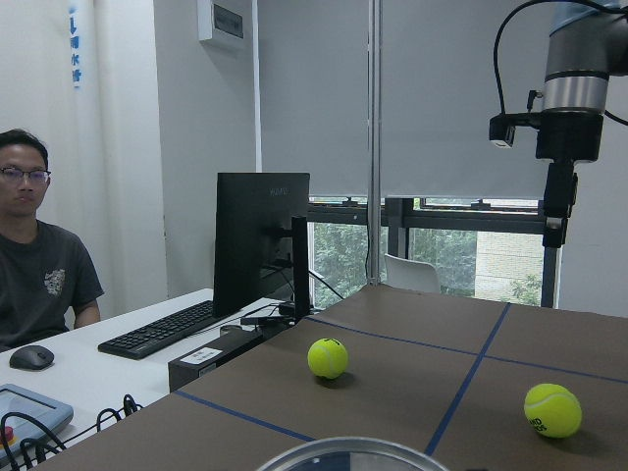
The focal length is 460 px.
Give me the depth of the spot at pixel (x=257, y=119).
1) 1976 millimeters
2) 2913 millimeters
2
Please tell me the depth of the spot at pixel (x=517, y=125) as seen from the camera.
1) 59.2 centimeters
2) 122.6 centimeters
1
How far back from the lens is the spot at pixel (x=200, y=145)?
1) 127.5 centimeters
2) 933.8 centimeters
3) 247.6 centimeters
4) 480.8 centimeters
3
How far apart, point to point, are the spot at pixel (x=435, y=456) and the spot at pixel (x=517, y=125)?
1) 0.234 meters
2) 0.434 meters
2
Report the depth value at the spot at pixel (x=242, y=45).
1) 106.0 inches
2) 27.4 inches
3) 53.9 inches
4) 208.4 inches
1
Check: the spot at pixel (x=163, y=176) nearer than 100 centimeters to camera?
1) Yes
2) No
2
